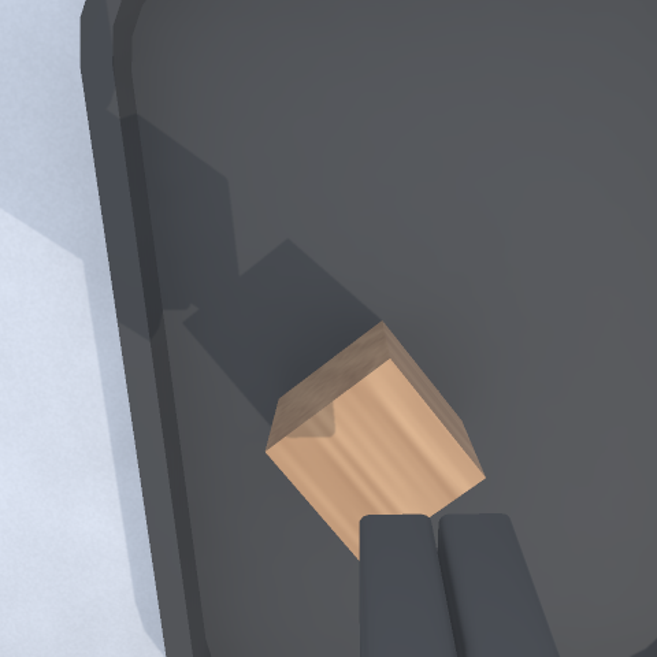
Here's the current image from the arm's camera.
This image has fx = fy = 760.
**Question:** How far do I need to slide sideways to line up with the tray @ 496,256 in mm? A rough figure will do. Count right as positive.
**Answer:** 17

**Question:** How far do I need to slide sideways to line up with the block in mm? A rough figure will do. Positive means right.
**Answer:** -6

**Question:** How far do I need to slide sideways to line up with point 86,656 in mm? A rough figure will do. Positive means right.
**Answer:** -65

**Question:** What forward advance puts the fingertips level with the tray in mm? A rough figure will do.
**Answer:** 60

**Question:** Compute the distance along the gripper's forward axis from the finger tips to the block. Measure in mm. A rough figure will do.
**Answer:** 32

**Question:** Determine if the end effector, advanced 70 millimeters along its pointing direction, would still be short of point 86,656.
**Answer:** No

